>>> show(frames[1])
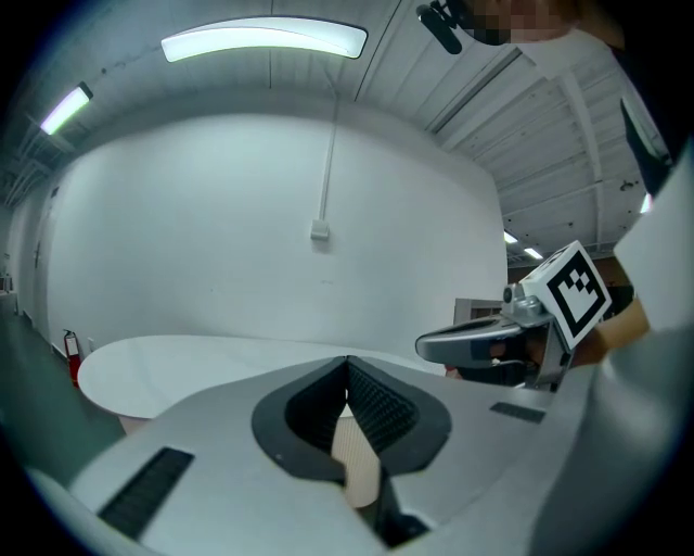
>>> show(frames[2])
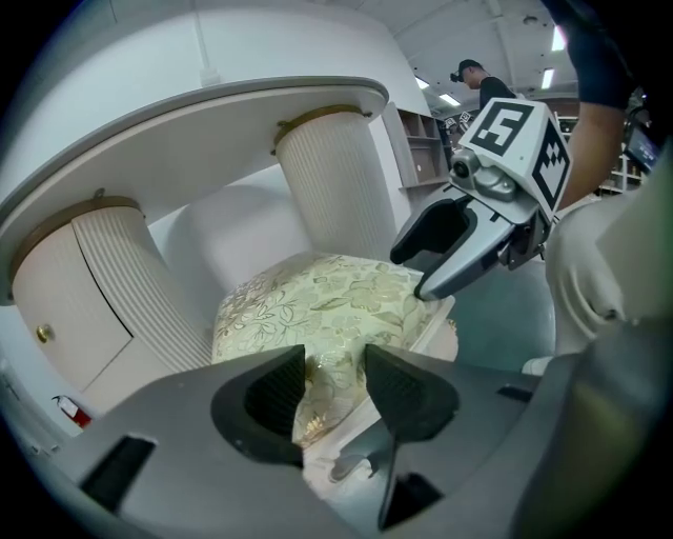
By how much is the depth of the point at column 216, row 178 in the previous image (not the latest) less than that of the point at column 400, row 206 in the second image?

39 centimeters

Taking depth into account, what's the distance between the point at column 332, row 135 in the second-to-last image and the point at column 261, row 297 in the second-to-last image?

110 centimeters

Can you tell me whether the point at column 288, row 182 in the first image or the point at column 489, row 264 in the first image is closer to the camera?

The point at column 288, row 182 in the first image

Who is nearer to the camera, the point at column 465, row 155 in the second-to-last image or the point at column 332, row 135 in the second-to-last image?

The point at column 332, row 135 in the second-to-last image

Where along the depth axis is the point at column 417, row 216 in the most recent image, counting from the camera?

17 centimeters

